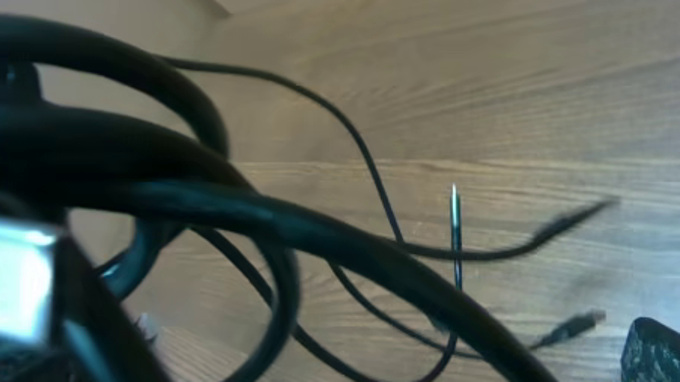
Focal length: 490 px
Of point (304, 283) and point (611, 18), the one farther from the camera is point (304, 283).
Looking through the camera, point (438, 271) is about 0.546 m away.
The distance from the camera to point (417, 60) is 0.702 m.
Straight-line distance, point (304, 283) to point (611, 18): 0.503 m.
The z-distance from the camera to point (561, 143) is 0.508 m.
Seen from the camera, of point (245, 20) and point (209, 337) the further one is point (245, 20).
The direct distance between point (417, 60) and point (438, 271) works out to 0.322 m.
